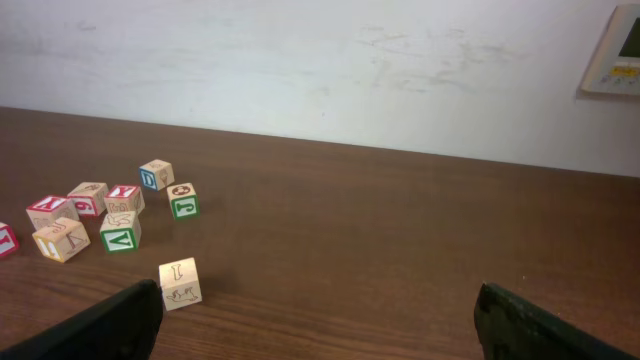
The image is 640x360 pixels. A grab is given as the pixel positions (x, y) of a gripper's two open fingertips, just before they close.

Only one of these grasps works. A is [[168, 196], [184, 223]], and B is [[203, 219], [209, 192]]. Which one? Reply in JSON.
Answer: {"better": "A", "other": "slips"}

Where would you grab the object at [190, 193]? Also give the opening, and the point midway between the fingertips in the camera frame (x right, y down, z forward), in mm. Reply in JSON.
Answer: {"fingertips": [[161, 211], [203, 202]], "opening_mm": 51, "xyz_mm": [-170, 36, 412]}

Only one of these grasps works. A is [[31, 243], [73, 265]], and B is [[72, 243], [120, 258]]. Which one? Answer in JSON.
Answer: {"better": "A", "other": "finger_hits_object"}

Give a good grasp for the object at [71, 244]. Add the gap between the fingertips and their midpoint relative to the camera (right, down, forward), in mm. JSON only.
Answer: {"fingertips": [[27, 258], [99, 233]], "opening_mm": 63, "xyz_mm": [-266, 70, 339]}

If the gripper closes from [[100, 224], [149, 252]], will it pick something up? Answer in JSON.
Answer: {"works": true}

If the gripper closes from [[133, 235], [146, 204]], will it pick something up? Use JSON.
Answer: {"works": false, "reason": "finger_hits_object"}

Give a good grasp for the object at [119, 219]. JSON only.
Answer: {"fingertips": [[97, 241], [150, 234]]}

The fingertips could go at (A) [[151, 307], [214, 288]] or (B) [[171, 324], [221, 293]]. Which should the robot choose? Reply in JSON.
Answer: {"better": "A", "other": "slips"}

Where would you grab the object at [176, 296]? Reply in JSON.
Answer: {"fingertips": [[151, 301], [211, 284]]}

